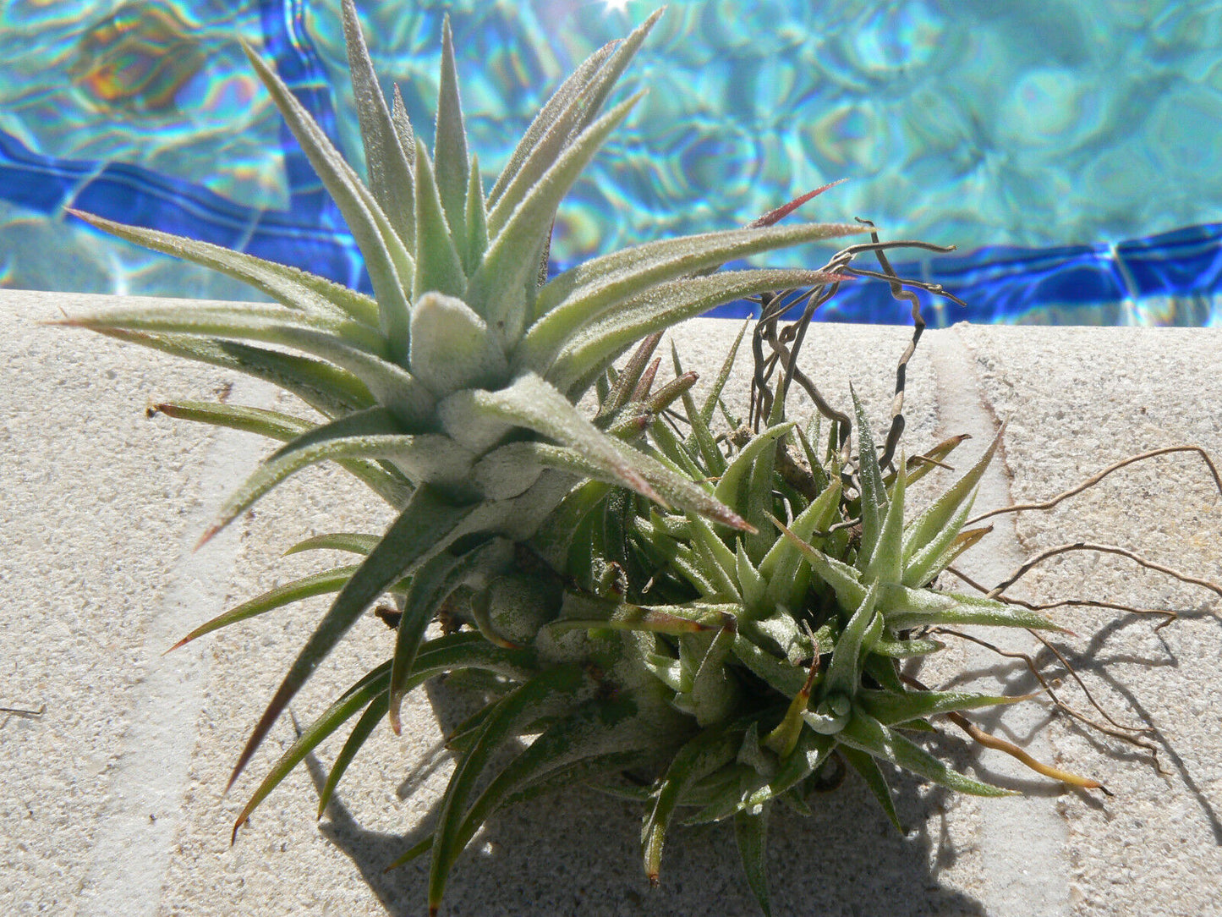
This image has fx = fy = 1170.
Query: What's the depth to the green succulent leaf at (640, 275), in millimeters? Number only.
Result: 138
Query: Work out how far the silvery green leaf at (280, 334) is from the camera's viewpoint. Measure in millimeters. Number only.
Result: 129
